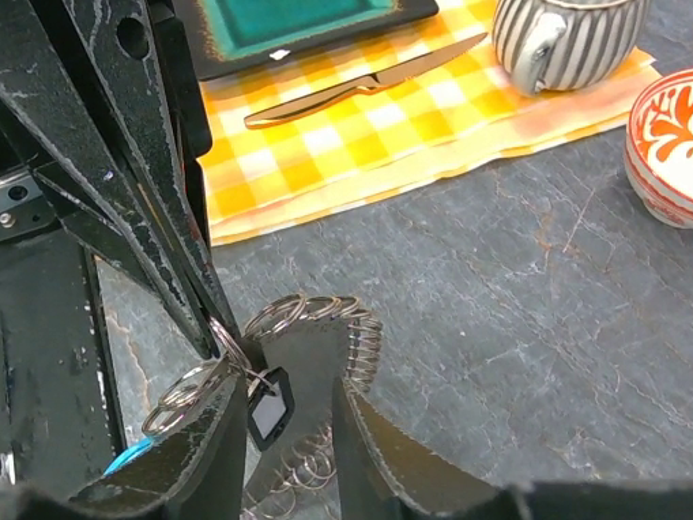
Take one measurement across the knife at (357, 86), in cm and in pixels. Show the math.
Real size ≈ 19.7 cm
Opposite edges: (246, 126), (472, 47)
Size in pixels = √((472 - 246)² + (126 - 47)²) = 239 px
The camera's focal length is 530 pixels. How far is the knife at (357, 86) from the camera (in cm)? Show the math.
Distance = focal length × real size / size in pixels = 530 × 19.7 / 239 = 43.7 cm
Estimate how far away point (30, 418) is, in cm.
33.2
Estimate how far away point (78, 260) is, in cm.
38.0
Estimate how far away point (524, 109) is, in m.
0.398
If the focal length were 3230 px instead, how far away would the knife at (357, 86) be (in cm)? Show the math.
Distance = focal length × real size / size in pixels = 3230 × 19.7 / 239 = 266.2 cm
